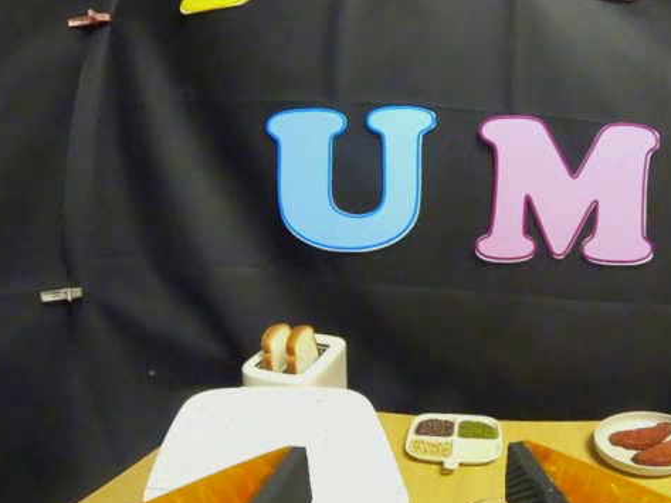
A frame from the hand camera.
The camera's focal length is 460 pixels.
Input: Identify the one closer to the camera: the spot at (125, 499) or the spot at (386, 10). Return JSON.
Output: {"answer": "spot at (125, 499)"}
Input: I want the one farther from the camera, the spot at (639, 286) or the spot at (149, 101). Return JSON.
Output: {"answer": "spot at (149, 101)"}
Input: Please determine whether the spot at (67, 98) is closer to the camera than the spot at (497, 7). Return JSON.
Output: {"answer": false}
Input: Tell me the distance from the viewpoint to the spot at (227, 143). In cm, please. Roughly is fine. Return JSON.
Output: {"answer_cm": 91}
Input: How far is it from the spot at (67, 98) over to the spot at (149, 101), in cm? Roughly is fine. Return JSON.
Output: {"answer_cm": 22}
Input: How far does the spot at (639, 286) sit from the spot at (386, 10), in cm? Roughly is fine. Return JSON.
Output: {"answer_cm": 80}
